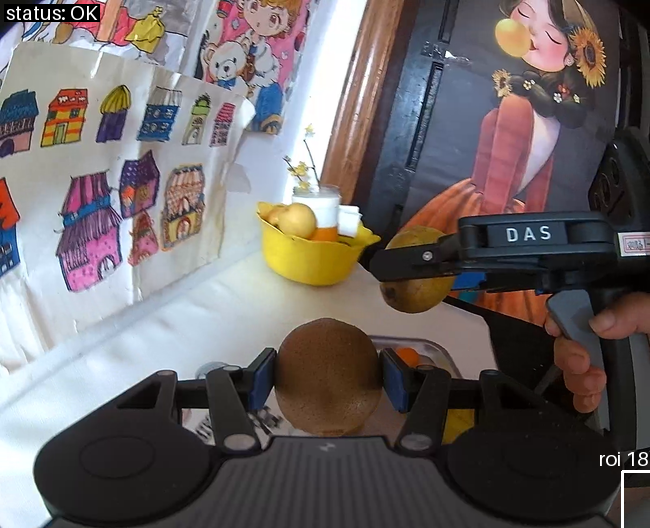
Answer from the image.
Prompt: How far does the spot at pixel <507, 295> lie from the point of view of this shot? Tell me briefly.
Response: Around 822 millimeters.

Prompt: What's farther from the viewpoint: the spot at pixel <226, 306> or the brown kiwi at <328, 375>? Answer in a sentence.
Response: The farther one is the spot at pixel <226, 306>.

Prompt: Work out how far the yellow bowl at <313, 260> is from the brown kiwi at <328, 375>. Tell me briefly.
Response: Roughly 356 millimeters.

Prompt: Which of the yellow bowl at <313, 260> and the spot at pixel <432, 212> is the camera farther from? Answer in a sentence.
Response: That's the spot at pixel <432, 212>.

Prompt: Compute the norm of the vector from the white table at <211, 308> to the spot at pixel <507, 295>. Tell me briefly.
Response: Around 842 millimeters, point to point.

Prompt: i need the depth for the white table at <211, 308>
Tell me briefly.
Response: 391 millimeters from the camera.

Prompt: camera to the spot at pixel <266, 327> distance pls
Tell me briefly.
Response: Somewhere near 390 millimeters.

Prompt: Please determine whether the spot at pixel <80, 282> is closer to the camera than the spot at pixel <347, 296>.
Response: yes

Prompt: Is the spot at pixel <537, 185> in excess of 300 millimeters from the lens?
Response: yes

